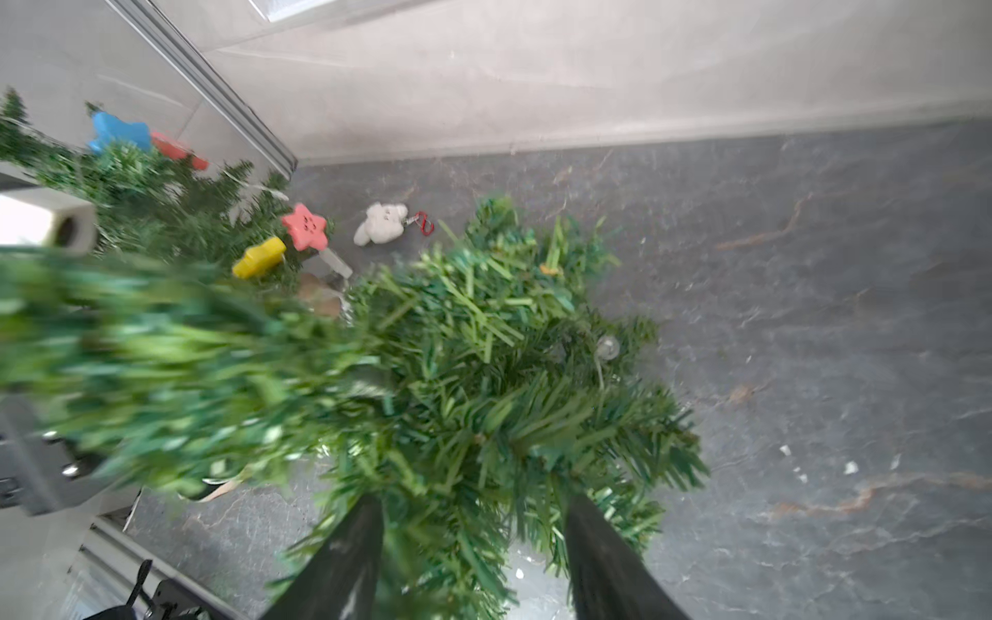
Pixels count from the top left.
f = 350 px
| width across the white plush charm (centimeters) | 7.6 |
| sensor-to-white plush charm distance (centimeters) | 56.8 |
